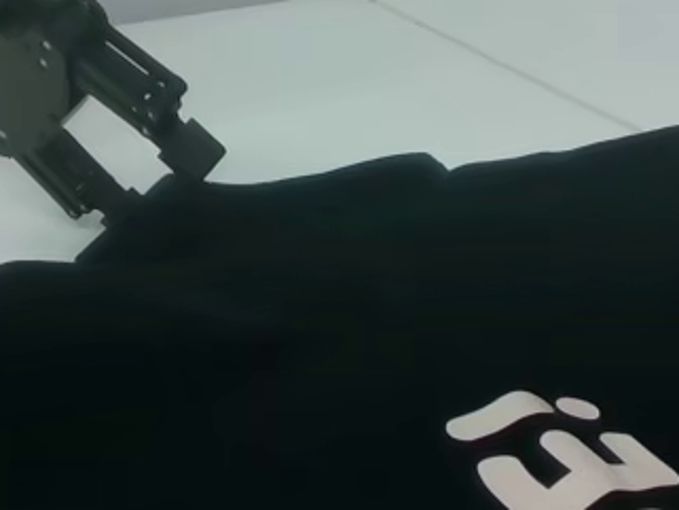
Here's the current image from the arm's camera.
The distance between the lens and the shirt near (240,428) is 0.40m.
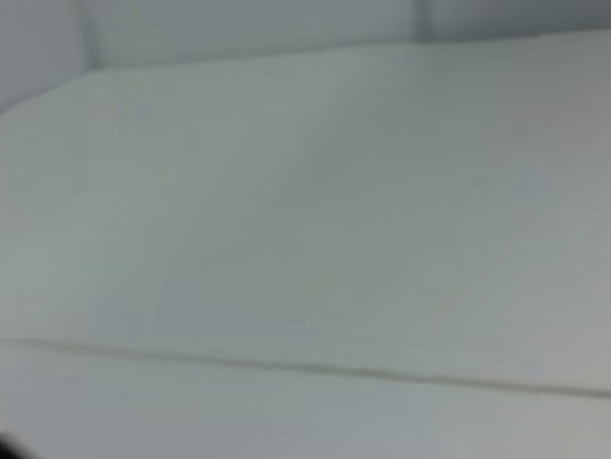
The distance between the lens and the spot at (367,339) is 0.45m.
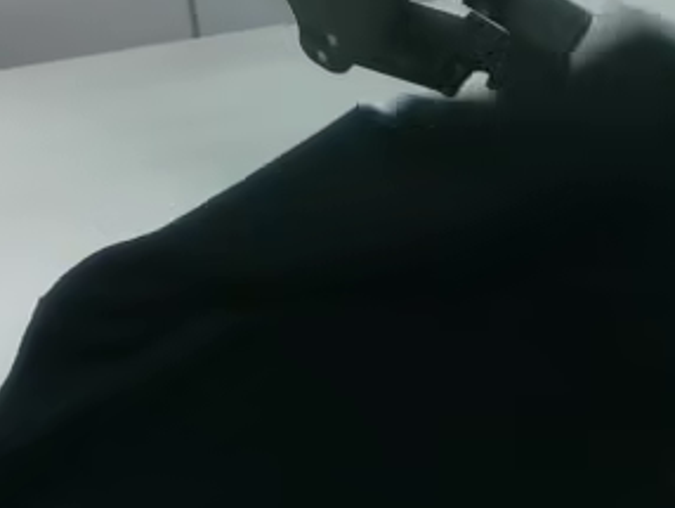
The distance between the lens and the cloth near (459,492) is 0.38m.
